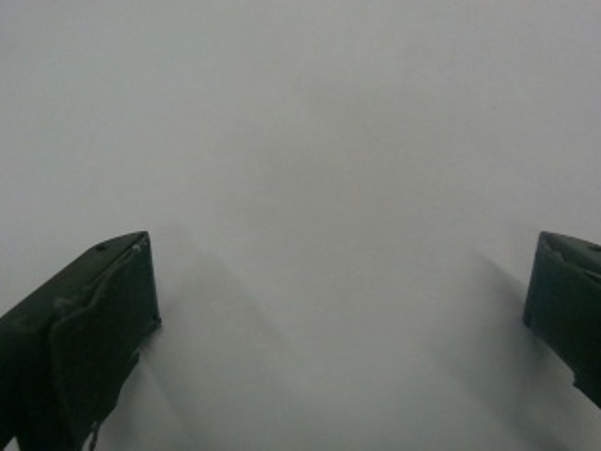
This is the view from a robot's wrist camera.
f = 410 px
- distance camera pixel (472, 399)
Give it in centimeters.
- ~10.5 centimeters
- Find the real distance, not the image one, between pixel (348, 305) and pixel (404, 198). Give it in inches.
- ~1.5 inches
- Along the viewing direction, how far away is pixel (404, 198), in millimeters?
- ~127 millimeters
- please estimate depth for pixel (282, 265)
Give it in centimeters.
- ~11.9 centimeters
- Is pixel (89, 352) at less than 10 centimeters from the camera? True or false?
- true
